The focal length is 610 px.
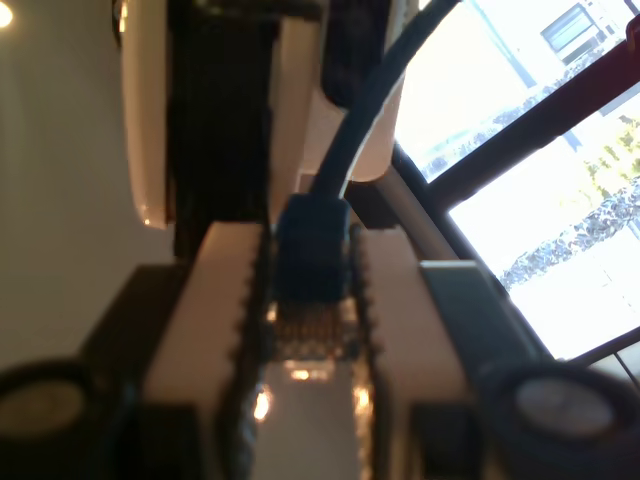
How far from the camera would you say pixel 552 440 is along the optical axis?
6.7cm

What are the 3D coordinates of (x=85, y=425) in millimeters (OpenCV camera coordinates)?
(-26, 21, 69)

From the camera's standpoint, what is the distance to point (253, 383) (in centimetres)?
7.7

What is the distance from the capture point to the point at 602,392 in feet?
0.240

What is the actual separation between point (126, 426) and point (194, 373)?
0.40 inches

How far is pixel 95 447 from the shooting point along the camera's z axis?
0.231 feet

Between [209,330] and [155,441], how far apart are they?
0.018 metres

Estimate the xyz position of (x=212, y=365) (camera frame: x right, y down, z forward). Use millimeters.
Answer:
(-14, 16, 80)

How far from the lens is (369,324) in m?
0.090

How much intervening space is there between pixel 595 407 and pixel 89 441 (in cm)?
5.7

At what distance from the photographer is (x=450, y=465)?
0.065 meters

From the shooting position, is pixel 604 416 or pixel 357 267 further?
pixel 357 267

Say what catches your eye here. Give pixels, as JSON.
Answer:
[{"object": "cable", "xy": [345, 130]}]

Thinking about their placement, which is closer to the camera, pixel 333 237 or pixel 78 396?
pixel 78 396

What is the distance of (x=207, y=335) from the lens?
0.280 ft

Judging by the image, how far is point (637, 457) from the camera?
2.54 inches
